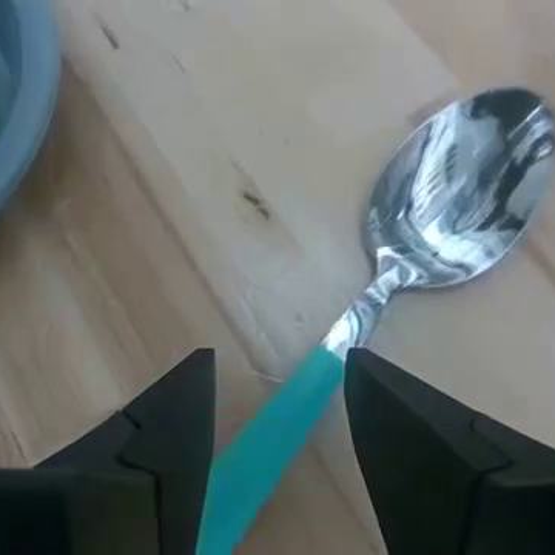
(1) Relative to where the hand is now, is the teal-handled spoon at (461, 184) left or right?
Solution: right
(2) Compute the up-down displacement of the teal-handled spoon at (461, 184) from the gripper's pointing axis in the gripper's frame. Use centimetres.
Solution: up 3.2 cm
(3) Looking down the gripper's axis, how far ahead of the tips is the teal handle at (281, 404) in centimetres?
Solution: 0.8 cm
(4) Which way should you move, and how far in each direction, so you point directly at the teal handle at (281, 404) in centimetres?
Solution: right 0.1 cm / down 1.6 cm
(5) Guess how far the teal-handled spoon at (461, 184) is from the lens. Use centimetres.
Solution: 13.6 cm
